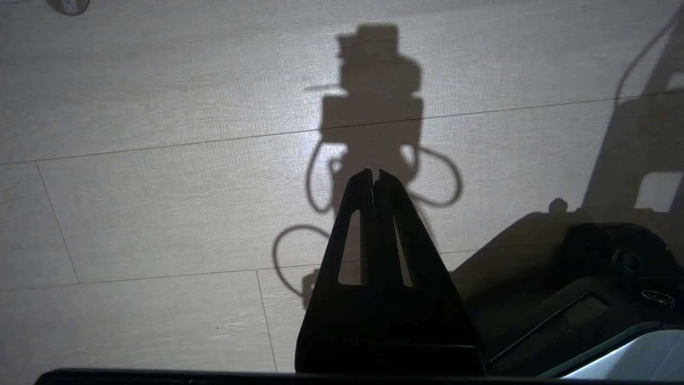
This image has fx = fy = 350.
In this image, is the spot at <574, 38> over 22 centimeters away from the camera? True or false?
true
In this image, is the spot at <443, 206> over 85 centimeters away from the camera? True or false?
false
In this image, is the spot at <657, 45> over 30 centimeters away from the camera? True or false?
true
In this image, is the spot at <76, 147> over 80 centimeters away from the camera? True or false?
false
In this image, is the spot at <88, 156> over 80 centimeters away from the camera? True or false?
false
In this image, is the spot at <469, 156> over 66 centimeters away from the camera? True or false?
false
